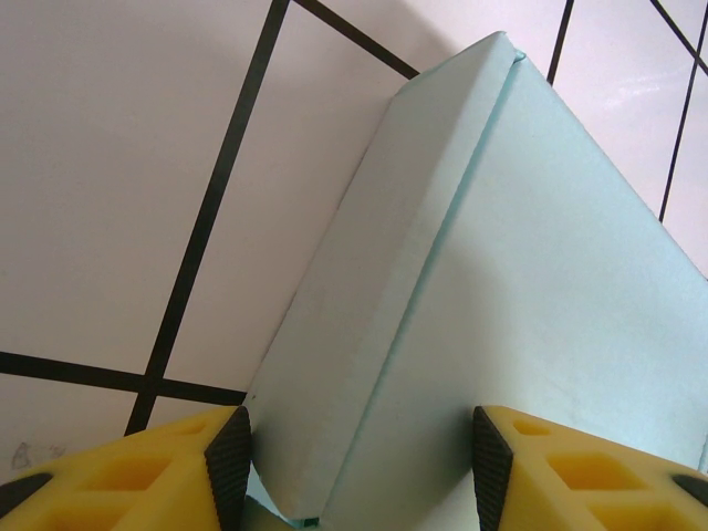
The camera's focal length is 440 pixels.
Q1. What's the distance to the box located at (x=531, y=277) from the camera position? Round it.
A1. The depth of the box located at (x=531, y=277) is 0.10 metres.

Q2. What's the distance to point (x=516, y=458) from the camera position? Round it.
A2. The depth of point (x=516, y=458) is 0.07 metres.

Q3. What's the distance to point (x=330, y=34) from the camera position? Round it.
A3. The depth of point (x=330, y=34) is 0.11 metres.

Q4. What's the distance to point (x=129, y=328) from the camera position? Round it.
A4. The depth of point (x=129, y=328) is 0.09 metres.

Q5. What's the distance to point (x=398, y=367) from the camera position? Round it.
A5. The depth of point (x=398, y=367) is 0.08 metres.

Q6. What's the distance to point (x=37, y=434) from the camera position? Round it.
A6. The depth of point (x=37, y=434) is 0.09 metres.

Q7. What's the distance to point (x=485, y=382) from the camera position? Round it.
A7. The depth of point (x=485, y=382) is 0.09 metres.

